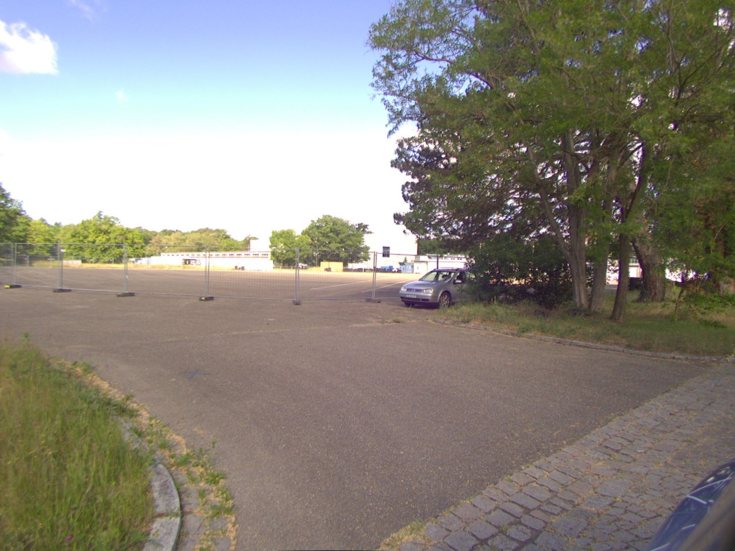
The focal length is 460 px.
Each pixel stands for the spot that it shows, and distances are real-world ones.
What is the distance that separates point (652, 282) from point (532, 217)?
7.07 meters

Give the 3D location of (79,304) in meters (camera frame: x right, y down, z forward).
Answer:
(-9.10, 0.88, 13.79)

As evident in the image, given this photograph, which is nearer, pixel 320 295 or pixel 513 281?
pixel 513 281

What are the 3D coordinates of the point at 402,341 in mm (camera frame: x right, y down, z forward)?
(675, 1242, 8983)

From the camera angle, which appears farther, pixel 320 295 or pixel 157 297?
pixel 320 295

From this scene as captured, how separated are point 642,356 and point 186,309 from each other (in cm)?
1142

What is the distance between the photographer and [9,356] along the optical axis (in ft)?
17.5

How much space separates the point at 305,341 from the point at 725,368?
720cm

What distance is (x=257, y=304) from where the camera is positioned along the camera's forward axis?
15.6 meters

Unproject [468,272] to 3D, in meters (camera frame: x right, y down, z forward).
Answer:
(3.42, -0.11, 15.89)

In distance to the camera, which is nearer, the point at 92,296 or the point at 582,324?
the point at 582,324

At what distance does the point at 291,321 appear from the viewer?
37.7ft

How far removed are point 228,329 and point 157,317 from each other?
2697 millimetres

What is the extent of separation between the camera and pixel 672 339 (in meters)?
9.53

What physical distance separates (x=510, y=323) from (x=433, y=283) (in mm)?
5191

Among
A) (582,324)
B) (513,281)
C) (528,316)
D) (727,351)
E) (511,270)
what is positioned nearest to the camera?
(727,351)

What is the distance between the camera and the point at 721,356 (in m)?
9.02

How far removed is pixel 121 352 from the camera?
23.3ft

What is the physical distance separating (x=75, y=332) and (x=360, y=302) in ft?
34.2

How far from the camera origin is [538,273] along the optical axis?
13304 millimetres

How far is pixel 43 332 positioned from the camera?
28.0 ft

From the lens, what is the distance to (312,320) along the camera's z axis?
11.9m

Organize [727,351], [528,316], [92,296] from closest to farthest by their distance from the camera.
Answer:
[727,351], [528,316], [92,296]
